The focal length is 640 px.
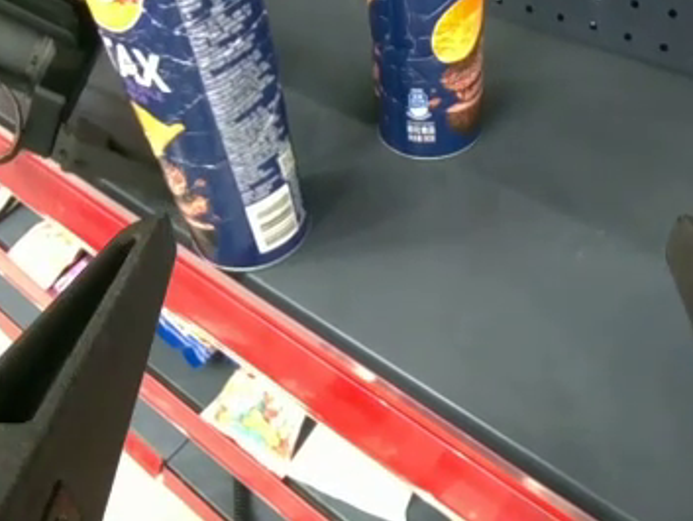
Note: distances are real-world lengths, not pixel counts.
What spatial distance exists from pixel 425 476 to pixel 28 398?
239 millimetres

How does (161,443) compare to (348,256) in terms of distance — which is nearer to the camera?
(348,256)

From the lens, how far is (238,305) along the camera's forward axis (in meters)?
0.35

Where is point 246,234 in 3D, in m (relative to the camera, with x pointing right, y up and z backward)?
(-0.051, 0.013, -0.328)

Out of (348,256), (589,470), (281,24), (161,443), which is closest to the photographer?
(589,470)

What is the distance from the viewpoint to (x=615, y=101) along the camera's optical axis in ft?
1.37

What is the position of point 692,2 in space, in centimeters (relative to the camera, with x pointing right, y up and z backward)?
(22.5, 16.8, -41.0)

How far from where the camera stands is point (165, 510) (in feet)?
3.83

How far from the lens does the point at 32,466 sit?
0.245 feet

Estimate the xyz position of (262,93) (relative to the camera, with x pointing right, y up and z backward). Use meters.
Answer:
(-0.037, 0.072, -0.280)

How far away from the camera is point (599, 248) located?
0.34 metres

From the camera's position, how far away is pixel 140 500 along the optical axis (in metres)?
1.18

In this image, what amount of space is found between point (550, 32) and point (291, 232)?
274 mm

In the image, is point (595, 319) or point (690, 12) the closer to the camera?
point (595, 319)

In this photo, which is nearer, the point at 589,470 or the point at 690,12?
the point at 589,470

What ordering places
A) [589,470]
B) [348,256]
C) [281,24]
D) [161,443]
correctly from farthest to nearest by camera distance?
[161,443], [281,24], [348,256], [589,470]

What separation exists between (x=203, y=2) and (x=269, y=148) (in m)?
0.08

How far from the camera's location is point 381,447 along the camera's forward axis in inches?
12.19

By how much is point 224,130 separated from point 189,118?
0.02m

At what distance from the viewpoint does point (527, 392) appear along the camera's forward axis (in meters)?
0.29

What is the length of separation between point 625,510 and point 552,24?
1.168 feet

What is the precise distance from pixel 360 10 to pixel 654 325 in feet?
1.15

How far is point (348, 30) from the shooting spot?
19.96 inches
